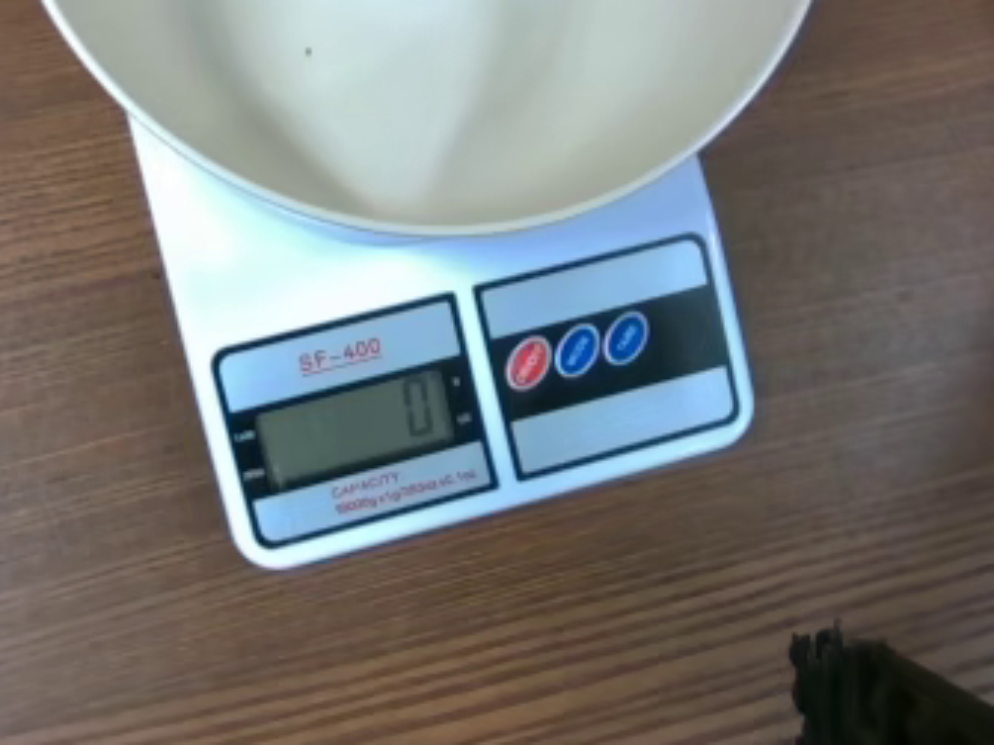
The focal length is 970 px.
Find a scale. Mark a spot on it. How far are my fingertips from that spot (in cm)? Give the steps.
Where the fingertips would meet: pixel (367, 681), depth ≈ 9.5 cm
Scale: pixel (443, 378), depth ≈ 26.2 cm
Forward = object depth - fingertip depth = 26.2 - 9.5 = 16.7 cm
Right of the fingertips ≈ 1.9 cm
Down from the fingertips ≈ -2.3 cm
Distance = √(forward² + right² + down²) = √(16.7² + 1.9² + (-2.3)²) = 17.0 cm
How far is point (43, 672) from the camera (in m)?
0.267
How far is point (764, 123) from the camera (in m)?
0.298
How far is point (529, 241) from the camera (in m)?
0.264
